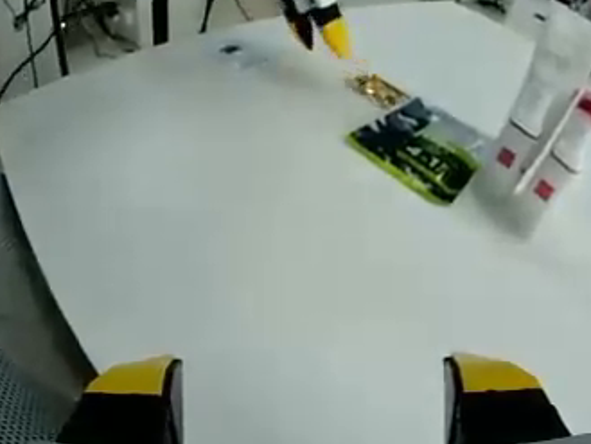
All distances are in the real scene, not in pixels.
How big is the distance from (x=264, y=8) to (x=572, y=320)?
3036 millimetres

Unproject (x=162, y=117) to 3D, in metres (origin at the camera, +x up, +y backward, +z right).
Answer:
(0.097, -0.337, -0.127)

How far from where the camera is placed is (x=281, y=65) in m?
0.445

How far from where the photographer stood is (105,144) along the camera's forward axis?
300 millimetres

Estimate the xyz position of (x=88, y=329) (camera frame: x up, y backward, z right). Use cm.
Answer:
(-6.5, -19.6, -12.2)

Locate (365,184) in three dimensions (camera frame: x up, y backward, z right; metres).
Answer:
(0.032, -0.322, 0.060)

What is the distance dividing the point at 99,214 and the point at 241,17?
2.674 metres

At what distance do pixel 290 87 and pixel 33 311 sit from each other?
0.341 metres

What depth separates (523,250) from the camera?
0.978 ft

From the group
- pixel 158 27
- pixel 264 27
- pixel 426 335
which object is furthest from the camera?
pixel 158 27

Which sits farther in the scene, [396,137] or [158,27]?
[158,27]

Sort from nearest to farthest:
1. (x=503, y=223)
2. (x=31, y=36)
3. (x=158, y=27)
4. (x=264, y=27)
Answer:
1. (x=503, y=223)
2. (x=264, y=27)
3. (x=158, y=27)
4. (x=31, y=36)

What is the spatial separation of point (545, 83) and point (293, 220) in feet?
0.753

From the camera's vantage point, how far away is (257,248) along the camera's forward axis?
0.258 meters

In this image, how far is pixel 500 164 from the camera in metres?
0.295

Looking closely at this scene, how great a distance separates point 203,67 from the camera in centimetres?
41.1

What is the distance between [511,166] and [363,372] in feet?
0.695

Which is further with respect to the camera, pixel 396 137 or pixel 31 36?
pixel 31 36

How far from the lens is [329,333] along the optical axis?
0.225 meters

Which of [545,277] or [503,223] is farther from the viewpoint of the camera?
[503,223]

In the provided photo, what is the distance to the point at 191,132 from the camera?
33.0cm

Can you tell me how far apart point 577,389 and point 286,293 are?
0.769 feet

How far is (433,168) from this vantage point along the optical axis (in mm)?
347
